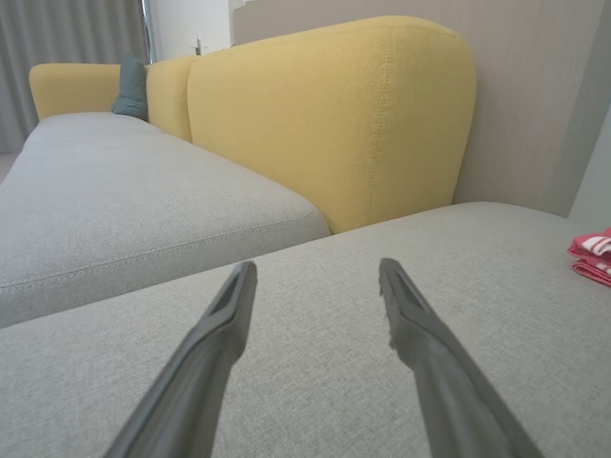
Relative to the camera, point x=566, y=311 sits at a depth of 24cm.
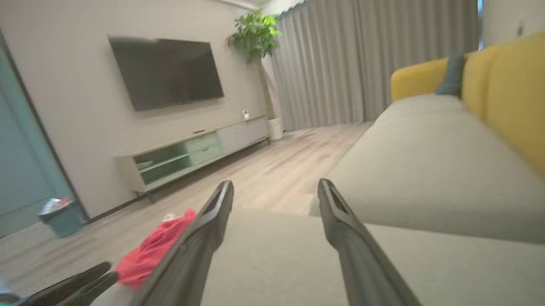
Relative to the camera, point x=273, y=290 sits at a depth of 30cm.
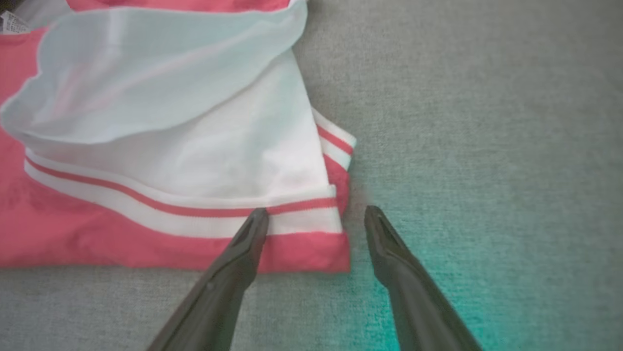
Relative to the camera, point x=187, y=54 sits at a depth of 13cm.
